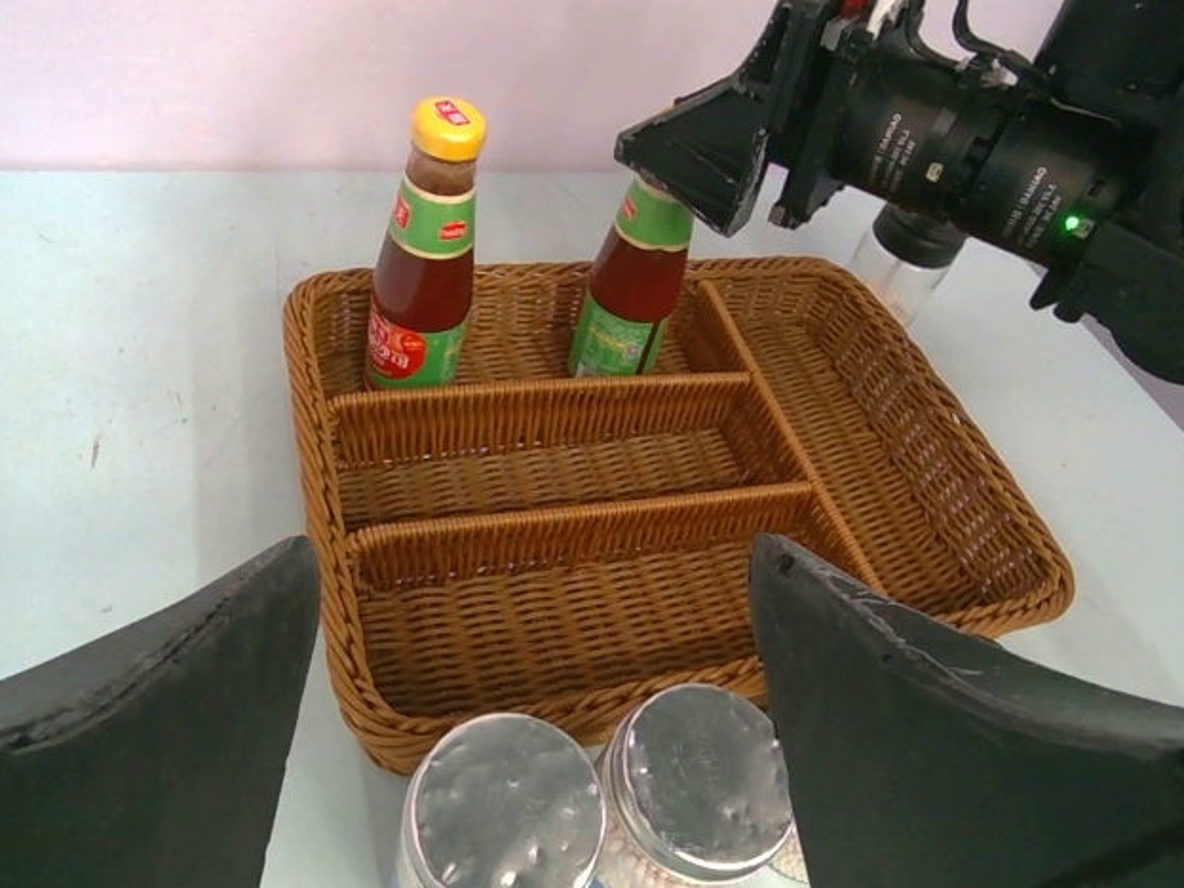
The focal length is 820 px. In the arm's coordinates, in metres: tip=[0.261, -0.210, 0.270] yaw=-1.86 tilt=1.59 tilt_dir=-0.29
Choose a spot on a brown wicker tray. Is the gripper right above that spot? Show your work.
Brown wicker tray: pixel (489, 518)
Going straight down, the gripper lands at: (458, 771)
Gap right in the picture ≈ 0.016 m
Gap up in the picture ≈ 0.150 m
Picture right, in the arm's axes = (cos(yaw), sin(yaw)) = (cos(-1.86), sin(-1.86)) = (-0.285, -0.958)
Picture up, in the arm's axes = (-sin(yaw), cos(yaw)) = (0.958, -0.285)
Move = gap right × picture right + gap up × picture up = 0.016 × (-0.285, -0.958) + 0.150 × (0.958, -0.285) = (0.139, -0.058) m
Goal = tip + move = (0.261, -0.210) + (0.139, -0.058) = (0.400, -0.268) m
Distance to move = √(0.139² + (-0.058)²) = 0.151 m
Lined up (within 0.02 m)? 0.151 ≥ 0.02, so no
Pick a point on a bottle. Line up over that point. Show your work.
Bottle: pixel (422, 284)
Going straight down, the gripper lands at: (458, 771)
Gap right in the picture ≈ -0.030 m
Gap up in the picture ≈ 0.245 m
Picture right, in the arm's axes = (cos(yaw), sin(yaw)) = (cos(-1.86), sin(-1.86)) = (-0.285, -0.958)
Picture up, in the arm's axes = (-sin(yaw), cos(yaw)) = (0.958, -0.285)
Move = gap right × picture right + gap up × picture up = -0.030 × (-0.285, -0.958) + 0.245 × (0.958, -0.285) = (0.243, -0.041) m
Goal = tip + move = (0.261, -0.210) + (0.243, -0.041) = (0.504, -0.251) m
Distance to move = √(0.243² + (-0.041)²) = 0.246 m
Lined up before the move (within 0.02 m)? 0.246 ≥ 0.02, so no
